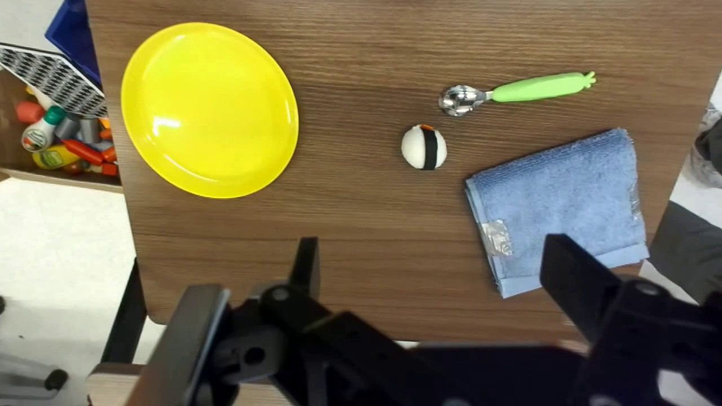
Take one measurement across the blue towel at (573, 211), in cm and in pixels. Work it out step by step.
Physical size ≈ 17.7 cm
Opposite edges: (481, 240), (638, 192)
Size in pixels = √((638 - 481)² + (240 - 192)²) = 164 px
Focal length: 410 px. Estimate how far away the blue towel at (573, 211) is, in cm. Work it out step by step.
Distance from the camera = focal length × physical size / size in pixels = 410 × 17.7 / 164 = 44.2 cm
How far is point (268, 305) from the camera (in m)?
0.108
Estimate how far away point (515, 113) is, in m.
0.445
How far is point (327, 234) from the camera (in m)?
0.518
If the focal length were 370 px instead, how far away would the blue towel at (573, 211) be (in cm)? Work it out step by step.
Distance from the camera = focal length × physical size / size in pixels = 370 × 17.7 / 164 = 39.9 cm
